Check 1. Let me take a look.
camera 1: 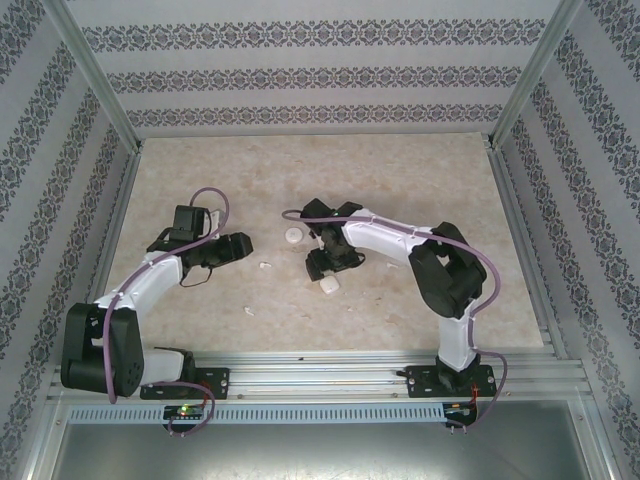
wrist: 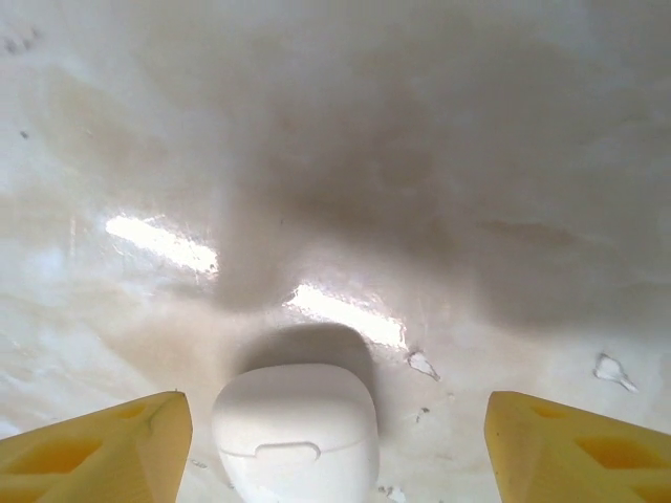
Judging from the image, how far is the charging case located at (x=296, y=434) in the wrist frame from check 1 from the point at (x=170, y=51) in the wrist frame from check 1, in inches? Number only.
3.7

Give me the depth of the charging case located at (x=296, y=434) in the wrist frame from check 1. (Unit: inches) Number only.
4.0

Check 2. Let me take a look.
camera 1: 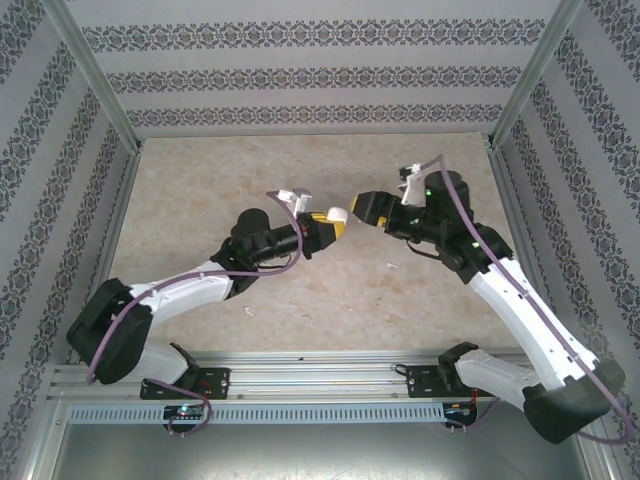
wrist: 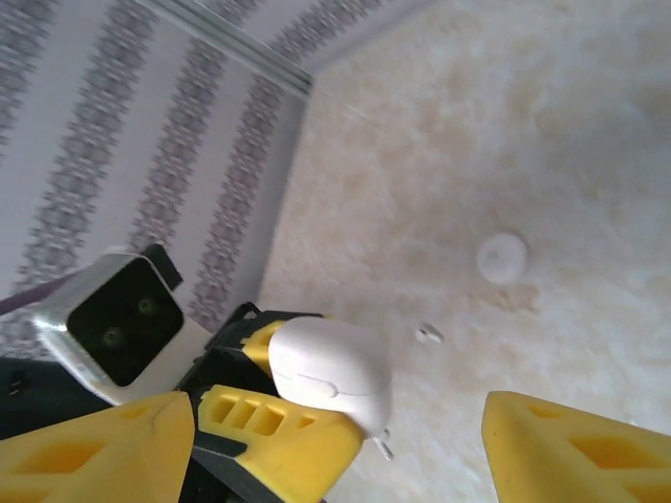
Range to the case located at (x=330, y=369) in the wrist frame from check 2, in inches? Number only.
5.3

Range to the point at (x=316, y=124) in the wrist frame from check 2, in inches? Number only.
31.5

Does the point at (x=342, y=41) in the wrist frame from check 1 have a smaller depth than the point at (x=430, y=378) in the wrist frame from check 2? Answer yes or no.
Yes.

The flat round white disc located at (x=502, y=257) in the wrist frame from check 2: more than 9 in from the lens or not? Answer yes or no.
Yes.

